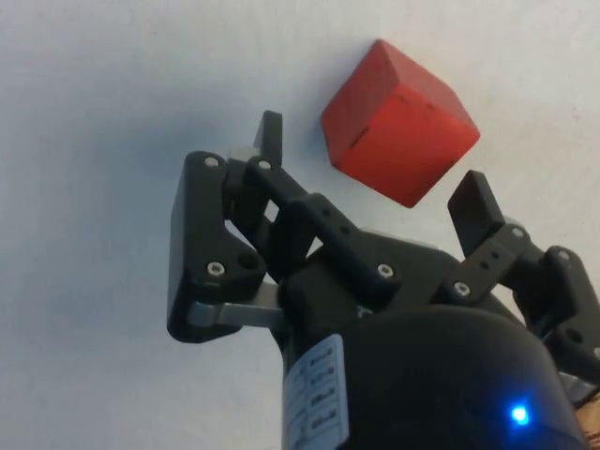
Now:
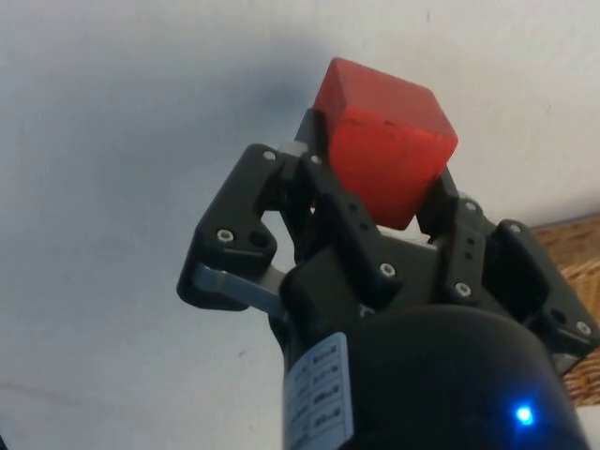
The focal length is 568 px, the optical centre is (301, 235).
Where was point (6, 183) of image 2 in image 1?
[39, 318]
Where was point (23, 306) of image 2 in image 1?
[53, 419]
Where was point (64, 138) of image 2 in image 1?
[96, 280]
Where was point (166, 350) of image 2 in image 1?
out of view
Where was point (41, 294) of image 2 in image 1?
[71, 409]
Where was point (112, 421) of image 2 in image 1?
out of view
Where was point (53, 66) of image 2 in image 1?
[88, 223]
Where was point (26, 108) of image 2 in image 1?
[61, 257]
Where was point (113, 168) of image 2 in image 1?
[143, 302]
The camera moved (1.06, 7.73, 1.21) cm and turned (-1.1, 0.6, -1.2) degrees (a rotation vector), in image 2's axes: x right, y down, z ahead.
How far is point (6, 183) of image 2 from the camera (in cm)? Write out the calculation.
In image 1: (39, 318)
Lens distortion: small
Without the rotation = (39, 318) rotated by (1.1, -0.6, 1.2) degrees = (31, 302)
Disparity in y = 302 - 183 = 119 px
Pixels from centre = 302 - 235 = 67 px
Depth = (focal length * move down - pixels from centre * move ahead) / disparity = (568 * 7.73 - 67 * 1.21) / 119 = (4390.64 - 81.07) / 119 = 4309.57 / 119 = 36.2 cm
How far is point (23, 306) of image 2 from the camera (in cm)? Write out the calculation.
In image 1: (53, 419)
Lens distortion: small
Without the rotation = (53, 419) rotated by (1.1, -0.6, 1.2) degrees = (44, 403)
Disparity in y = 403 - 306 = 97 px
Pixels from centre = 403 - 235 = 168 px
Depth = (focal length * move down - pixels from centre * move ahead) / disparity = (568 * 7.73 - 168 * 1.21) / 97 = (4390.64 - 203.28) / 97 = 4187.36 / 97 = 43.2 cm
